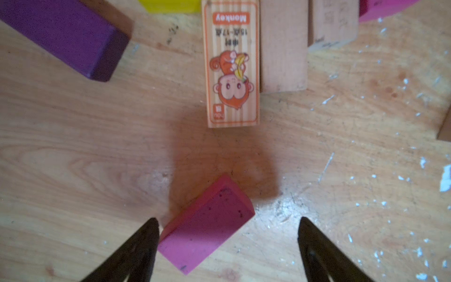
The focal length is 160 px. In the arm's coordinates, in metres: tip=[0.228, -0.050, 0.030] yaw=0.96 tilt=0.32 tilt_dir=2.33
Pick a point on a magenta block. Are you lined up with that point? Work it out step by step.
Magenta block: pixel (198, 231)
Where the gripper would land: (228, 223)
Gap right in the picture: about -0.019 m
Gap up in the picture: about -0.005 m
Picture right, in the arm's axes = (cos(yaw), sin(yaw)) = (cos(0.96), sin(0.96)) = (0.574, 0.819)
Picture up, in the arm's axes = (-sin(yaw), cos(yaw)) = (-0.819, 0.574)
Move = gap right * picture right + gap up * picture up = -0.019 * (0.574, 0.819) + (-0.005) * (-0.819, 0.574) = (-0.007, -0.018) m
Goal = tip + move = (0.228, -0.050) + (-0.007, -0.018) = (0.221, -0.068) m
Distance to move = sqrt((-0.007)^2 + (-0.018)^2) = 0.019 m
Lined up (within 0.02 m)? 0.019 < 0.02, so yes
